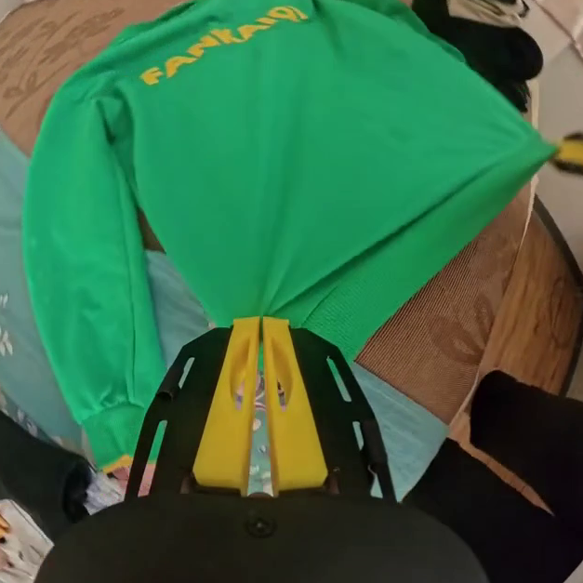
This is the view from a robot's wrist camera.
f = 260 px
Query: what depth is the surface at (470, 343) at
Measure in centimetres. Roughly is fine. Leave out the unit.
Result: 27
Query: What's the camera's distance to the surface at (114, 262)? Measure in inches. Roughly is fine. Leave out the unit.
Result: 10
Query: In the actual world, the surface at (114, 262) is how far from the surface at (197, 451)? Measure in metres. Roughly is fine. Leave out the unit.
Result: 0.26
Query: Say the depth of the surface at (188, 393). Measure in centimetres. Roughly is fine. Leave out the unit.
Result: 8
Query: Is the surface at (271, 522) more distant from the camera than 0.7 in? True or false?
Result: True.
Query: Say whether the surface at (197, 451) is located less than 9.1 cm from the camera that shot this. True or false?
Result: True.
